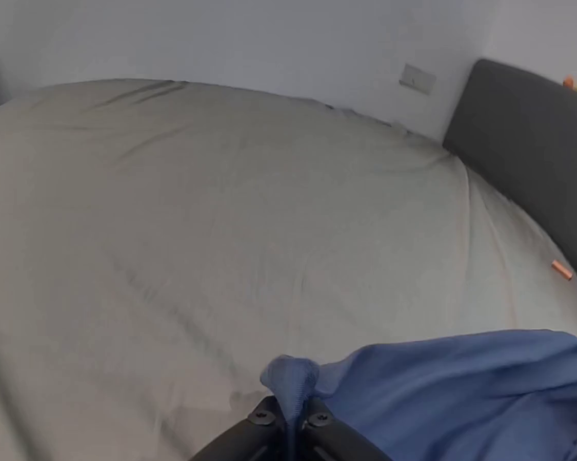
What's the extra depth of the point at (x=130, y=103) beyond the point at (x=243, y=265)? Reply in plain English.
About 44.6 centimetres.
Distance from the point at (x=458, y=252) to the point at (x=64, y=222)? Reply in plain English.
I'd say 63.1 centimetres.
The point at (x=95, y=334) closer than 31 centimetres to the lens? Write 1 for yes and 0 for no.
1
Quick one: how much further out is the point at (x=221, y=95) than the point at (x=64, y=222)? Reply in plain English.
Just about 66.1 centimetres.
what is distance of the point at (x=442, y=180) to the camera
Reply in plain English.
78.8 centimetres, roughly.
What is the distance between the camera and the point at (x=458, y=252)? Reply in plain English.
47.3 centimetres, roughly.
